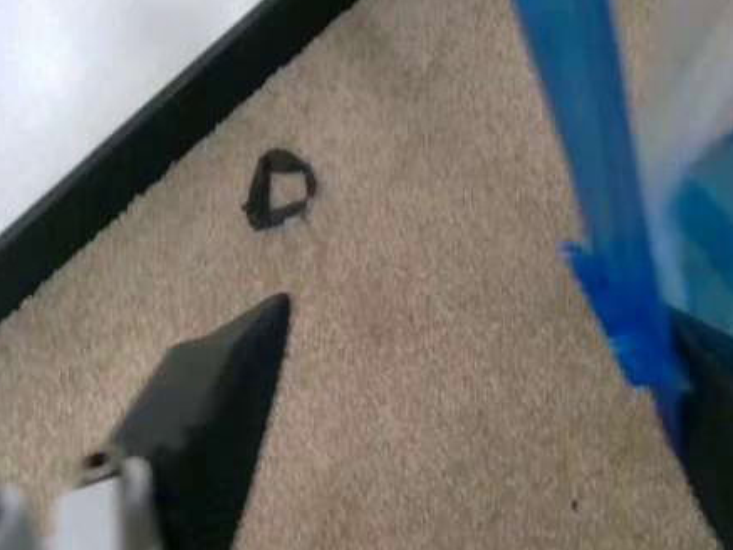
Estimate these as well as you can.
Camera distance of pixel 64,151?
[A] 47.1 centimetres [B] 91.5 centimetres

A

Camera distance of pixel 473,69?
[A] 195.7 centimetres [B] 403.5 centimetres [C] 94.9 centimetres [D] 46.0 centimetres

D

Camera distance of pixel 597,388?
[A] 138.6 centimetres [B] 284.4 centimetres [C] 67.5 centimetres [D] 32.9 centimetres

D

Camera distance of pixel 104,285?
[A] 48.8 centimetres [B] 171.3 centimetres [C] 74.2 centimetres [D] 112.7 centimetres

A

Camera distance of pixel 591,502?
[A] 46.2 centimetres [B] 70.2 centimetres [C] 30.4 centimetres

C

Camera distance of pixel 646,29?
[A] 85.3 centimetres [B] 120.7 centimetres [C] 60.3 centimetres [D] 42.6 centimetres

D

